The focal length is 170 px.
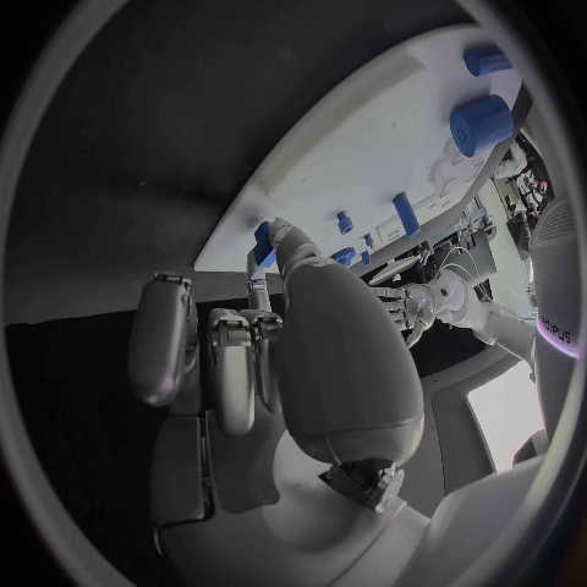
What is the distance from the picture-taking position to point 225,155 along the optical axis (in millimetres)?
78

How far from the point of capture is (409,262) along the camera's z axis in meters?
1.403

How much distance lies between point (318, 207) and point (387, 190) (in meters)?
0.071

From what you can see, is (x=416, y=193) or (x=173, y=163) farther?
(x=416, y=193)

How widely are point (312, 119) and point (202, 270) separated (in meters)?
0.157

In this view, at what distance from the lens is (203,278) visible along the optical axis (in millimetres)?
194

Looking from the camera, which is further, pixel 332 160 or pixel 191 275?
pixel 191 275

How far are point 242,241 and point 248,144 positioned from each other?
0.081 m

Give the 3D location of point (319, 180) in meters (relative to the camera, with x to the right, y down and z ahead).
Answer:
(0.019, -0.057, 0.093)

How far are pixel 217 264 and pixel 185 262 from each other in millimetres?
35

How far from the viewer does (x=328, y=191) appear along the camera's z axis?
10.6cm

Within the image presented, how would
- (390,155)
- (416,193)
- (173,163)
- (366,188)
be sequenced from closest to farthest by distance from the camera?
(173,163) < (390,155) < (366,188) < (416,193)

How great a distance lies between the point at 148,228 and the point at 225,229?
6.2cm

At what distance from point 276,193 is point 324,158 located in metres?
0.033

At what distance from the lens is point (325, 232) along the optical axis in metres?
0.197

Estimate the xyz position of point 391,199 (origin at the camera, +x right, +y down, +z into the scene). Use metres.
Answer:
(0.108, -0.079, 0.143)

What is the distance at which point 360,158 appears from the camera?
0.273 ft

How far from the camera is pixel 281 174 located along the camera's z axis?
0.274 ft

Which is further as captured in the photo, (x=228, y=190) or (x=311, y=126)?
(x=228, y=190)

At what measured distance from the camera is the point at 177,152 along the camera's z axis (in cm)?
6.2

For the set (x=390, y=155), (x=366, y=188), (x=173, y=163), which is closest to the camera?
(x=173, y=163)

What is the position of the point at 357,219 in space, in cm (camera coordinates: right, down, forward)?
(7.4, -6.4, 16.2)

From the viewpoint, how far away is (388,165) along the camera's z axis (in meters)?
0.095
